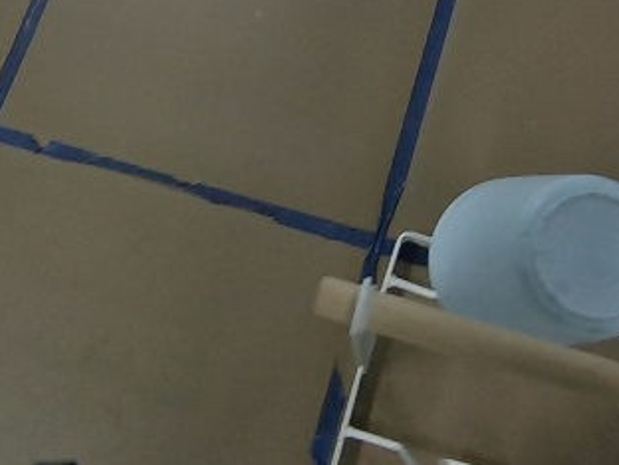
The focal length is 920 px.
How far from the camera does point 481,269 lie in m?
0.366

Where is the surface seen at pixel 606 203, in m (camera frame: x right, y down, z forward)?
(0.106, -0.011, 0.334)

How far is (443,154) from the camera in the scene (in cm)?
49.4

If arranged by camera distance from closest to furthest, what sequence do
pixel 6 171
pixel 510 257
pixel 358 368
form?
pixel 510 257 → pixel 358 368 → pixel 6 171

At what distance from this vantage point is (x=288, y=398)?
0.485 metres

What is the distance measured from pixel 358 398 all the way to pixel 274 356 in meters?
0.048

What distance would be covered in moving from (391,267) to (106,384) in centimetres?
16.4

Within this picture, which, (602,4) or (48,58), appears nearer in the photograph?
(602,4)

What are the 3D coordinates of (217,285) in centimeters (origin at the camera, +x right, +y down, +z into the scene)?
(-5.0, 2.8, 49.9)

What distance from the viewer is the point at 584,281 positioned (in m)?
0.329

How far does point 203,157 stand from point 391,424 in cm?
17.4

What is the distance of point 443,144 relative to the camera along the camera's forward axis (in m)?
0.495

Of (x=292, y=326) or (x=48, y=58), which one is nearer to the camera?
(x=292, y=326)

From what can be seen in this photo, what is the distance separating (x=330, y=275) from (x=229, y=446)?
101mm

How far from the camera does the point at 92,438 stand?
49.5 centimetres

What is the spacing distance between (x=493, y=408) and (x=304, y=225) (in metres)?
0.133

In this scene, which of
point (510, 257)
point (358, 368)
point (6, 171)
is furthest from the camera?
point (6, 171)

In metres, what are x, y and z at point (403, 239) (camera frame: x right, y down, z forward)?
(0.049, 0.003, 0.487)

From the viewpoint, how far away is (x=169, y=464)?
0.487 m

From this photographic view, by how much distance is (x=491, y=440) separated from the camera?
0.467 metres

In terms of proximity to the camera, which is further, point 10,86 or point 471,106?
point 10,86

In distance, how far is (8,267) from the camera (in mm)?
516

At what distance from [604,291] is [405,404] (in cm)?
17.0
